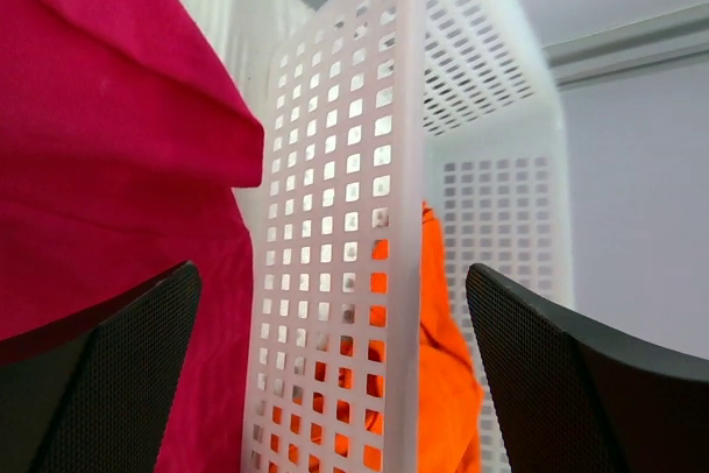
axial distance tip to the cloth at (112, 135) - 4.1 cm
the cloth at (112, 135) lateral side - left
